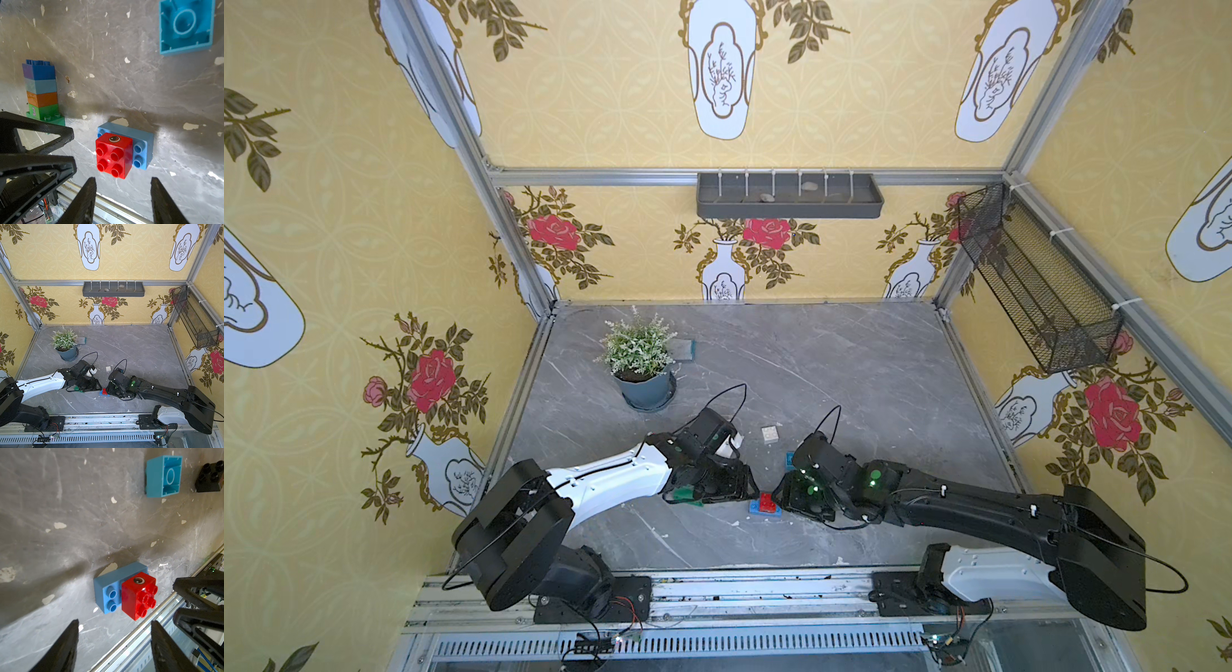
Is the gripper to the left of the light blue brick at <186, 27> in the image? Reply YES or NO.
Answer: YES.
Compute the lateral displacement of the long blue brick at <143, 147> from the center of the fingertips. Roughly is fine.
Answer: 2cm right.
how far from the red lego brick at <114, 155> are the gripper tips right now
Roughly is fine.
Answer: About 3cm.
